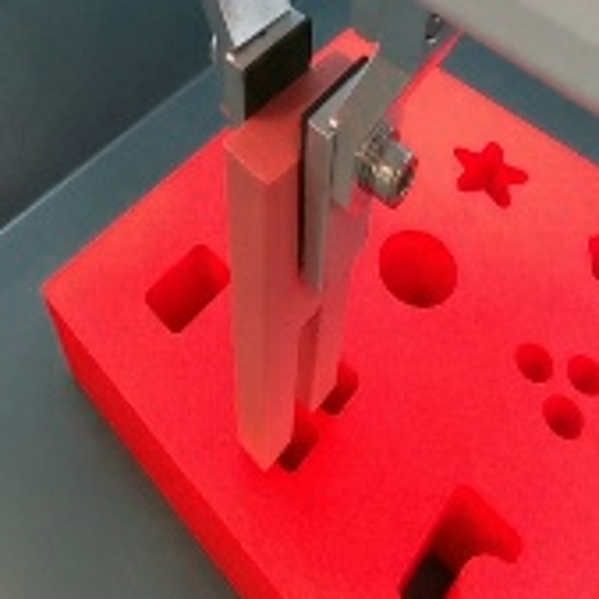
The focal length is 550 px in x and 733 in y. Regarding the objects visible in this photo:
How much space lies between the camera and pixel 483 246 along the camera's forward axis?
259mm

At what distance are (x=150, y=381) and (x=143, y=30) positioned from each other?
219mm

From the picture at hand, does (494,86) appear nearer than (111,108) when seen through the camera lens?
No

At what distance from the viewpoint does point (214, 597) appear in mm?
222

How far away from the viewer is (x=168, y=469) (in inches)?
8.35

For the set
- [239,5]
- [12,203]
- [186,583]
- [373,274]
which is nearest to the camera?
[239,5]

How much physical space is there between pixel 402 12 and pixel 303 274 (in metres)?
0.059

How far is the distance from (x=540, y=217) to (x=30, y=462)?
0.839ft

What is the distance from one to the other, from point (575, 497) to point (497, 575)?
1.54 inches

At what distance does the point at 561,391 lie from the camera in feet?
0.724

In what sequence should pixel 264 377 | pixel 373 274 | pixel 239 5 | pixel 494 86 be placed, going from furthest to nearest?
pixel 494 86 > pixel 373 274 > pixel 264 377 > pixel 239 5

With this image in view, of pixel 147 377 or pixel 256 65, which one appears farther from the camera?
pixel 147 377

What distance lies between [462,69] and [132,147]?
24.3cm

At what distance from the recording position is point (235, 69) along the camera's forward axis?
12.1 cm

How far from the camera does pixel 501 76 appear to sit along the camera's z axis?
42.0 centimetres

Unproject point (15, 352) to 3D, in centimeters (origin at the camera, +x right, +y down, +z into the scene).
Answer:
(-14.8, 2.1, 27.9)

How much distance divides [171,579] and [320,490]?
0.253 ft

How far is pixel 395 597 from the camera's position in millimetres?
178

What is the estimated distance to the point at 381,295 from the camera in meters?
0.241

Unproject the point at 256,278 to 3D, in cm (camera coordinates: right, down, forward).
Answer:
(-1.1, -0.4, 13.7)

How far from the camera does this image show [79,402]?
265 millimetres

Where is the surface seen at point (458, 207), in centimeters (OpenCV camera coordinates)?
(7.6, -3.3, 27.1)

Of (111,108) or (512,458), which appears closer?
(512,458)
